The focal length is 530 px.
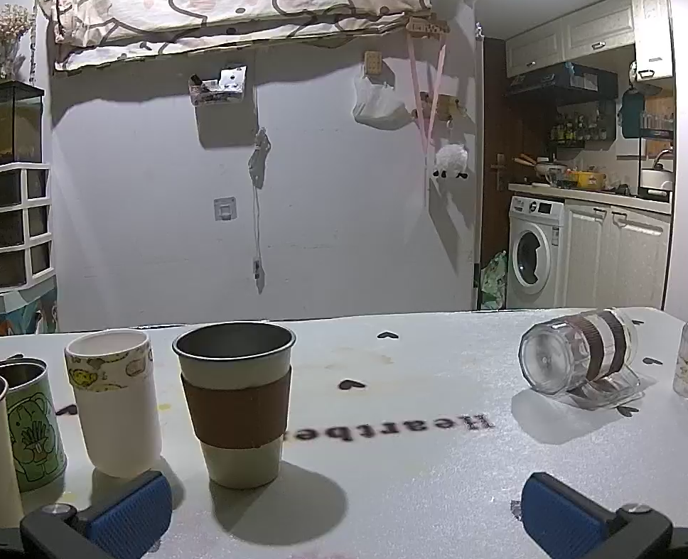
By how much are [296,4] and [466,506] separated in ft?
3.948

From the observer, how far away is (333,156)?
1.304 m

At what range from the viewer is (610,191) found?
103.40 inches

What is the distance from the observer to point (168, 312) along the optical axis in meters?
1.312

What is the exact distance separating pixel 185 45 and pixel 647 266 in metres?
1.968

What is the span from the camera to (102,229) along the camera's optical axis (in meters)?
1.246

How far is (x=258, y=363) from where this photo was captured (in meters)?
0.321

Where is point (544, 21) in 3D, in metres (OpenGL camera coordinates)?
(1.176, 1.582, -2.753)

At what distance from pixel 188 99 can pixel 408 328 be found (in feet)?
2.799

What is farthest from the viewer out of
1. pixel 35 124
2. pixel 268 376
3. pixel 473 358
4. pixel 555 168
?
pixel 555 168

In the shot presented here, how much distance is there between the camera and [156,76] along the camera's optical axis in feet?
3.911

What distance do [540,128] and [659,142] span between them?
1.540 metres

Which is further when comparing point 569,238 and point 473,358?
point 569,238

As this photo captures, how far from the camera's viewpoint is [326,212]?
1330mm

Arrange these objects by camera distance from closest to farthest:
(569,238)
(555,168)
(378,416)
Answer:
1. (378,416)
2. (569,238)
3. (555,168)

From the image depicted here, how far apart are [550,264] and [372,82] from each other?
194.3cm

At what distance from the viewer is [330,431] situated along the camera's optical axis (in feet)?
1.419

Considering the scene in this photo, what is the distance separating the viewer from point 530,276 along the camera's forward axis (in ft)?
10.048

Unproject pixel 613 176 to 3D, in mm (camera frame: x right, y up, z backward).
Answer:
(1589, 659, -2846)

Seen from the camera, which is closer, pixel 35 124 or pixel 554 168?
pixel 35 124

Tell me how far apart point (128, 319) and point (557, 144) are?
3103 millimetres

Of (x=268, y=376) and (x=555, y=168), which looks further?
(x=555, y=168)

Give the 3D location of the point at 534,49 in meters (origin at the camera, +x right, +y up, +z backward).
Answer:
(1.170, 1.479, -2.967)
